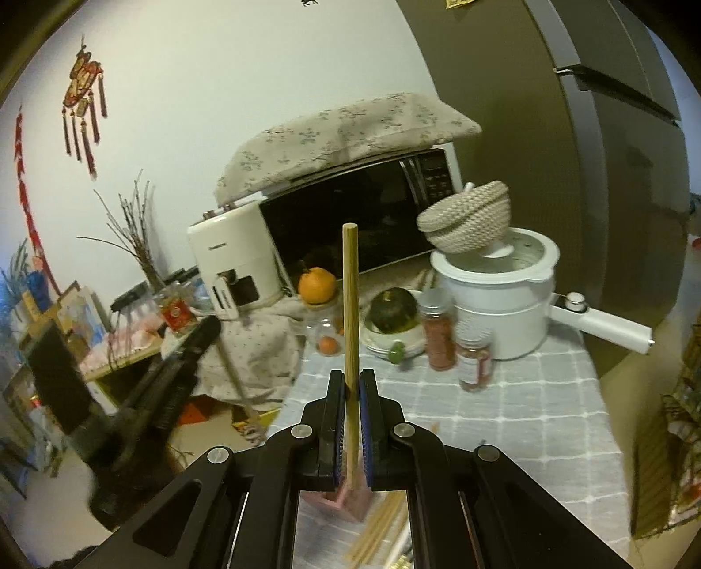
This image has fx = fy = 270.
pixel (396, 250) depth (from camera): 25in
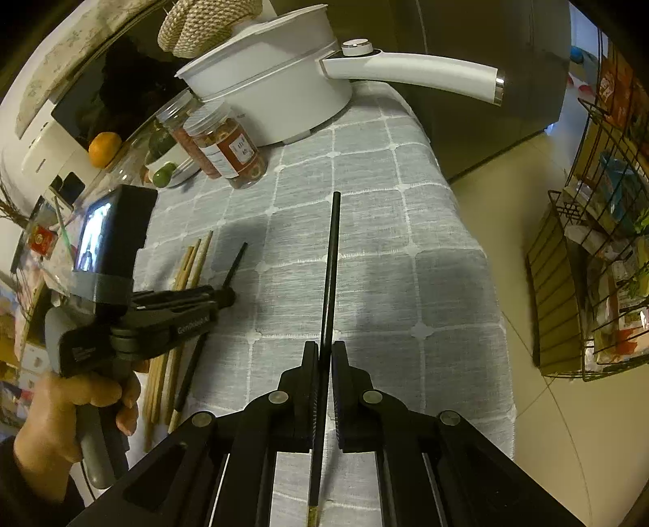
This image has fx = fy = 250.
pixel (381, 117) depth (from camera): 11in
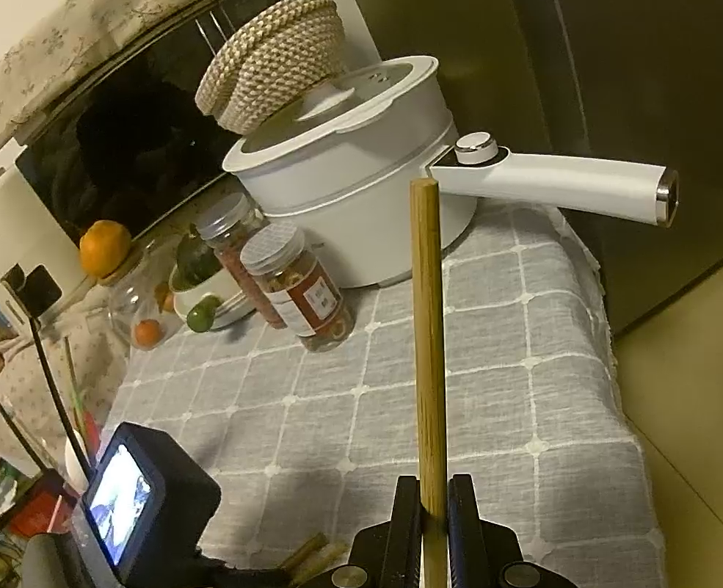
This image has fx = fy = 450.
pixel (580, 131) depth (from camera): 17in
